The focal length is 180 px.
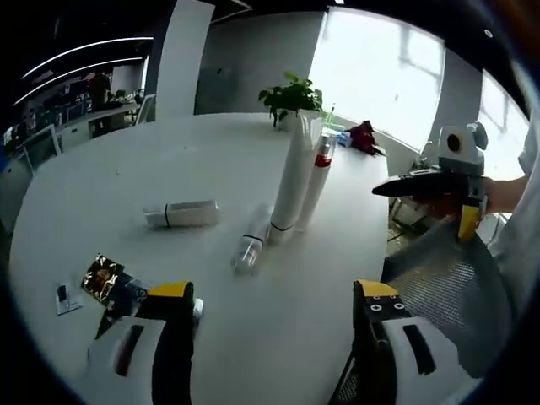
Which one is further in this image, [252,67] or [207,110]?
[207,110]

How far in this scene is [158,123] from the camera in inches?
29.98

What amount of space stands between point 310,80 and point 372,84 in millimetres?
1530

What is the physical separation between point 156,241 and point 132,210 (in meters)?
0.099

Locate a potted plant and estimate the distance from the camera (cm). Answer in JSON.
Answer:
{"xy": [289, 93], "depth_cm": 83.6}

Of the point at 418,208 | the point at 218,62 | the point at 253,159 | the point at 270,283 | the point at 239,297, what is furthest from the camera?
the point at 218,62

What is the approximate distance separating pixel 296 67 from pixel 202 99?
2028 mm

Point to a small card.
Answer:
(62,294)

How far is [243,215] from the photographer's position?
0.991 ft

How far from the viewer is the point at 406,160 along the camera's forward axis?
1.740 m

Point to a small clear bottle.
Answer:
(248, 247)

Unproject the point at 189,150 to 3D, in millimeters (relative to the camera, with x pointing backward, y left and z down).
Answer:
(-496, 262, -161)

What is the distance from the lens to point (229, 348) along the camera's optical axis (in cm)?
12.9

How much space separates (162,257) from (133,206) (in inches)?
5.58

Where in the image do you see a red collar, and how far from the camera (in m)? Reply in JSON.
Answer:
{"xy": [323, 160], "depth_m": 0.227}

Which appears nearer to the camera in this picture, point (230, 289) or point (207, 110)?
point (230, 289)

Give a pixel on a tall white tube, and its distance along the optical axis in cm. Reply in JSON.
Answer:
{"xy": [294, 179], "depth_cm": 20.1}

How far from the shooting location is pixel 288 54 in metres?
1.974

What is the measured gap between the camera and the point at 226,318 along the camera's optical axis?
15.6 cm

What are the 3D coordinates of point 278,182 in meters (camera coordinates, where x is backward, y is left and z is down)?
(-0.425, -0.012, -0.047)

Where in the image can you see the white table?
(100, 177)

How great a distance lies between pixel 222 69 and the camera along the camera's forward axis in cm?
253.3

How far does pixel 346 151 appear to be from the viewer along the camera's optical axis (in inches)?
35.16
